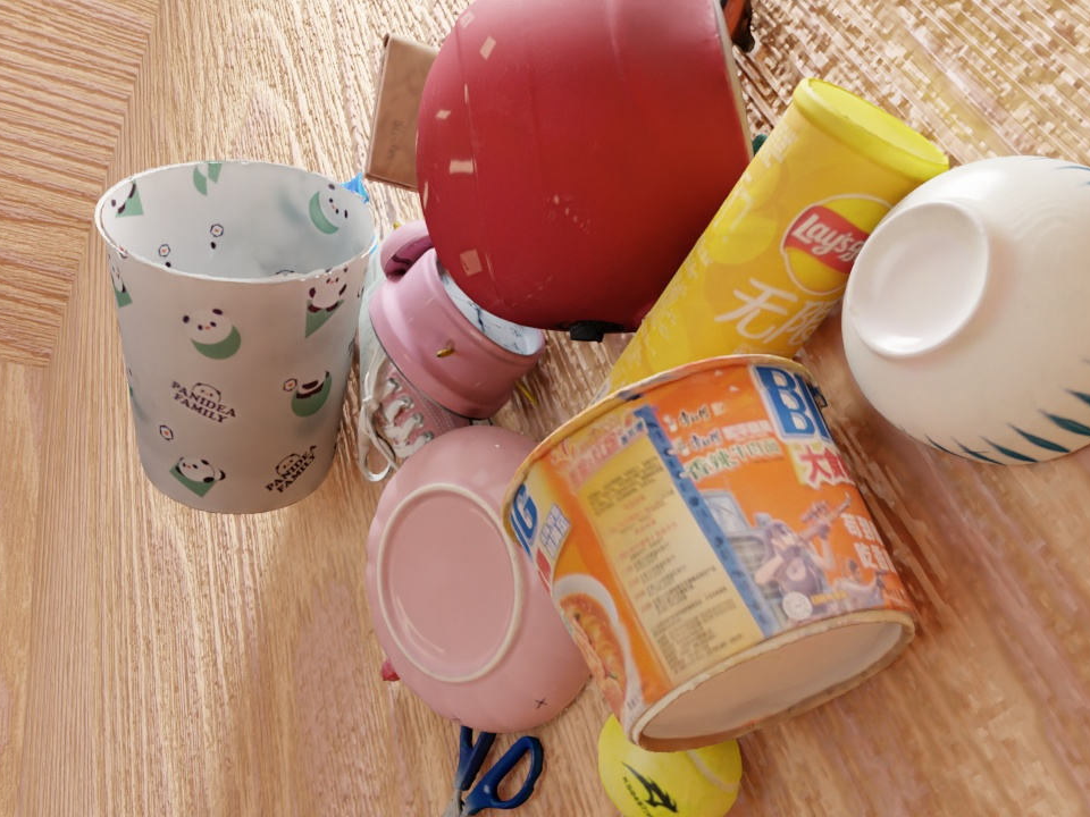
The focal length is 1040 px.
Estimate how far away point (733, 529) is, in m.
0.381
